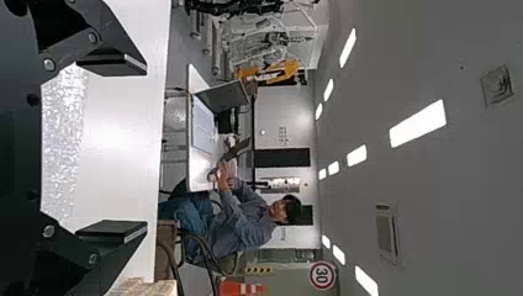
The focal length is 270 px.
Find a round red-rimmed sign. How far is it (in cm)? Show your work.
Pixel: (322, 274)
Edge pixels: (310, 276), (336, 276)
Apparent size = 336 - 310 = 26 px
Actual size ≈ 44.1 cm
Distance = focal length × actual size / apparent size = 270 × 44.1 / 26 = 458.0 cm
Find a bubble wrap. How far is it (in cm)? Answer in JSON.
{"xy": [64, 89], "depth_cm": 29.8}
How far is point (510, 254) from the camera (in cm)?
190.0
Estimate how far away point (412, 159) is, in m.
3.222
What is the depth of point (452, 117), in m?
2.470
